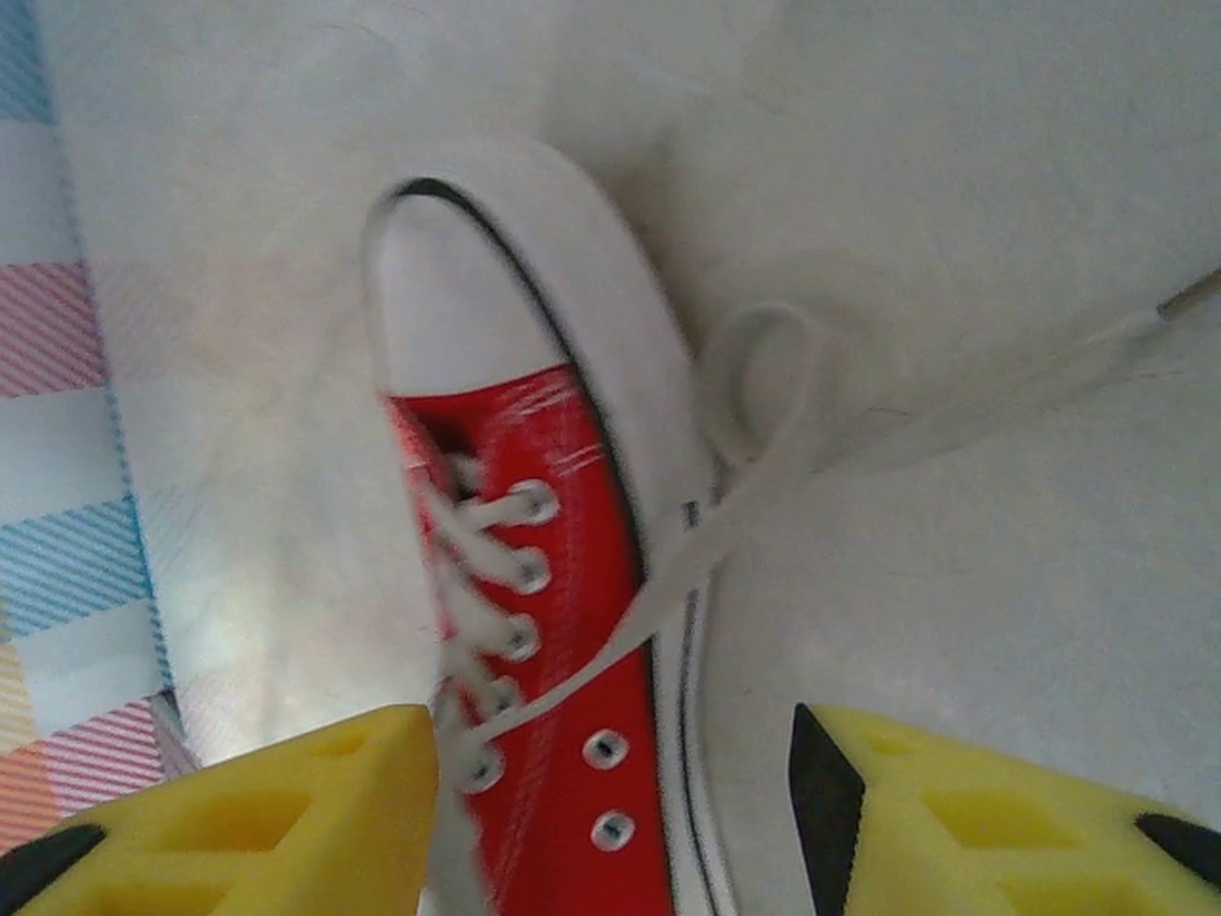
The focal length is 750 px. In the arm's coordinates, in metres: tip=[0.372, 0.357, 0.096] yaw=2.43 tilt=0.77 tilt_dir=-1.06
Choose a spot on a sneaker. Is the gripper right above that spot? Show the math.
Sneaker: pixel (537, 363)
Spot straight below the gripper: (872, 571)
Offset right in the image ≈ -0.049 m
Offset up in the image ≈ 0.042 m
Image right, in the arm's axes = (cos(yaw), sin(yaw)) = (cos(2.43), sin(2.43)) = (-0.757, 0.653)
Image up, in the arm's axes = (-sin(yaw), cos(yaw)) = (-0.653, -0.757)
Move = offset right × image right + offset up × image up = -0.049 × (-0.757, 0.653) + 0.042 × (-0.653, -0.757) = (0.010, -0.064) m
Goal = tip + move = (0.372, 0.357) + (0.010, -0.064) = (0.382, 0.293) m
Length of the move = √(0.010² + (-0.064)²) = 0.065 m
Lined up (within 0.02 m)? 0.065 ≥ 0.02, so no
